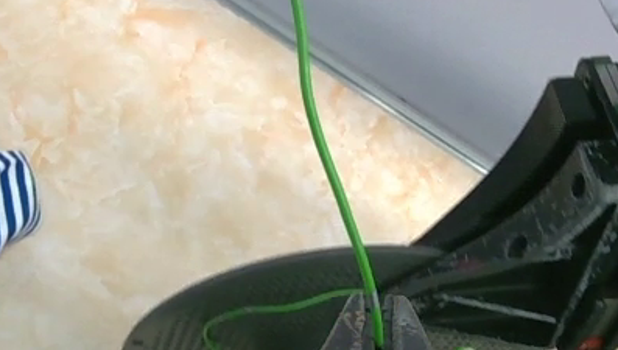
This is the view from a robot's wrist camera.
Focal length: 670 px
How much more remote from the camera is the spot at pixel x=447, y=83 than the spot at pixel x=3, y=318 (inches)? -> 11.1 in.
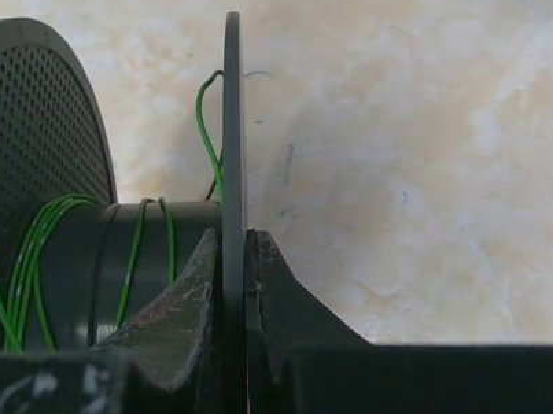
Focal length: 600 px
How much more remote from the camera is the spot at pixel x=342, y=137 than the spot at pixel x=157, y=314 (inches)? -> 9.4 in.
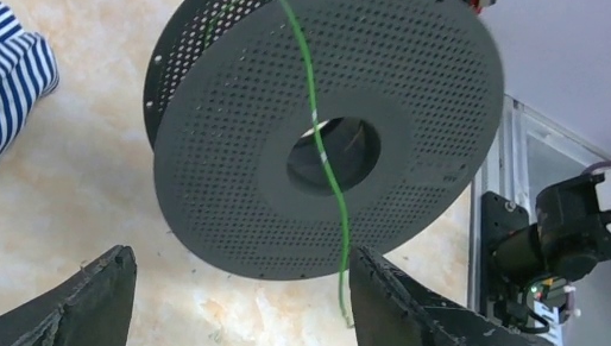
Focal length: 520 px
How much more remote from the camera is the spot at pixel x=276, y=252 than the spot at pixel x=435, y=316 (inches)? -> 8.9 in.
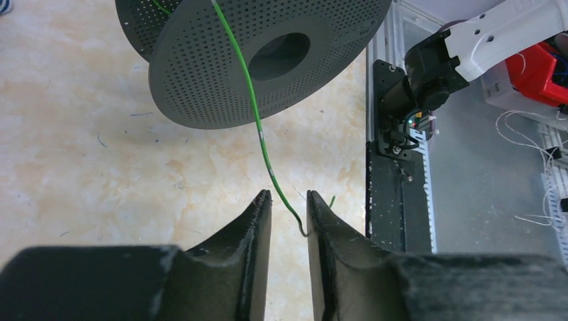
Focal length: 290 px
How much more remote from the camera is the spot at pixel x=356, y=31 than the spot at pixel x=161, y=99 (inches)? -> 1.8 in.
